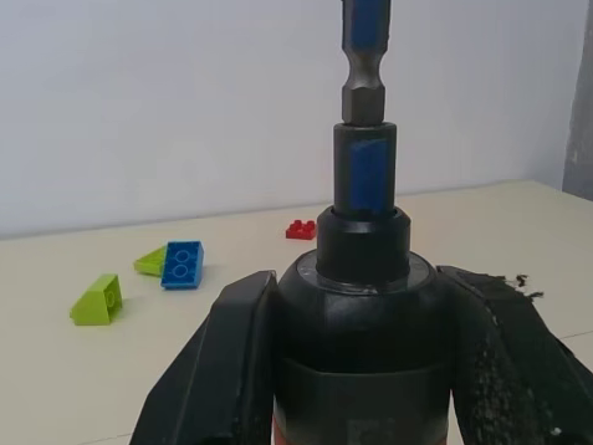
Where in the image do you see the electric screwdriver, and how far from the camera (in mm)? If it isn't there, say "not visible". -> [363, 349], 78 mm
distance from camera to the spot at [448, 364]? Answer in mm. Roughly is fine. -> 83 mm.
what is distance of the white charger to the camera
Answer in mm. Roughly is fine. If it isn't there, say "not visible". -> not visible
